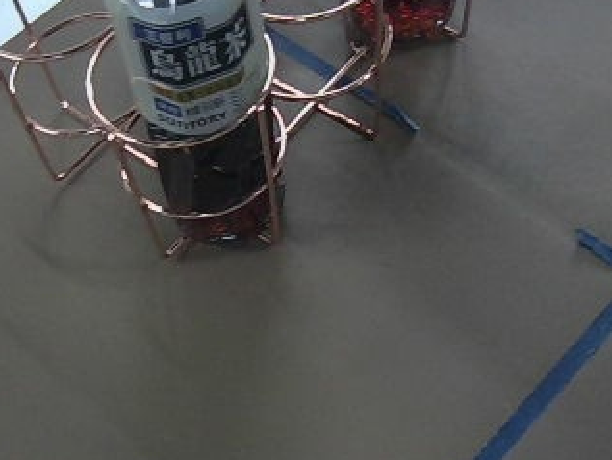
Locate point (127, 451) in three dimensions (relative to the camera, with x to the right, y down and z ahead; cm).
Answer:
(-8.8, 11.0, 43.5)

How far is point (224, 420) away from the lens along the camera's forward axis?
0.440 meters

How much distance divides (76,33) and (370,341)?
291 mm

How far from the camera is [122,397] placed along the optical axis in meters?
0.450

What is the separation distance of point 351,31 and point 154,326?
0.726ft

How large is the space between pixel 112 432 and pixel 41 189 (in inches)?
6.32

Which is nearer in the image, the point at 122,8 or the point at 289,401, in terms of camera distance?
the point at 122,8

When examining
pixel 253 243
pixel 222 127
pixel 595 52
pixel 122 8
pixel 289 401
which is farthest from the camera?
pixel 595 52

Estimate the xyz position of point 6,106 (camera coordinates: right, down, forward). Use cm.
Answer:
(-18.9, -7.8, 55.9)

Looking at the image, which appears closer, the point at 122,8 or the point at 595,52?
the point at 122,8

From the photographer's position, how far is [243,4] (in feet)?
1.217

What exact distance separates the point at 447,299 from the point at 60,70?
0.943ft

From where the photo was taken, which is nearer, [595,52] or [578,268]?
[578,268]

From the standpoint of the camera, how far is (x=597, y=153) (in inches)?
19.79

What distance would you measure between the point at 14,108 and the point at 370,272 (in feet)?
0.797

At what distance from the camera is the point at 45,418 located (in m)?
0.447

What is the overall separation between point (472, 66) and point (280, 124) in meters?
0.121

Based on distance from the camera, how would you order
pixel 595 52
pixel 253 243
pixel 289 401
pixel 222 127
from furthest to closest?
1. pixel 595 52
2. pixel 253 243
3. pixel 289 401
4. pixel 222 127

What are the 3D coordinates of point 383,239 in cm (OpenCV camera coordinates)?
(4.2, 0.5, 48.6)

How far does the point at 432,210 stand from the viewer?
492mm

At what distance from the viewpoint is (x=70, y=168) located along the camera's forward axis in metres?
0.527

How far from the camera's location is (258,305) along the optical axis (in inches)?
18.54

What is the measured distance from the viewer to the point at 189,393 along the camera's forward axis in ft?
1.471
